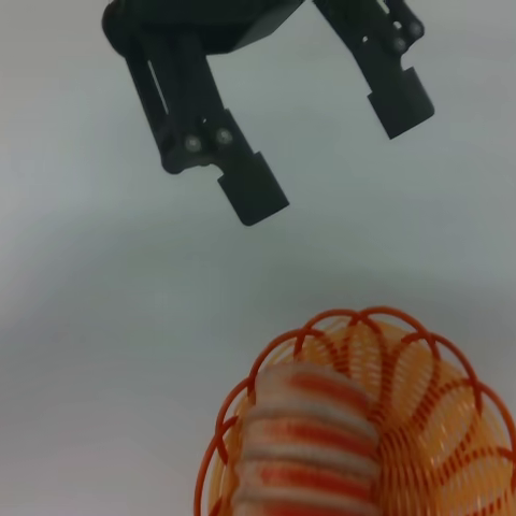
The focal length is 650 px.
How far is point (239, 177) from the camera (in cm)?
17.3
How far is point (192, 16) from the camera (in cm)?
16.2
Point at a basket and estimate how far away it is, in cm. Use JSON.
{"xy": [442, 403], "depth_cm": 28.4}
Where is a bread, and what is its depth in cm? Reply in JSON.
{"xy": [297, 441], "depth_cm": 26.0}
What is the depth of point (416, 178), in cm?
37.1
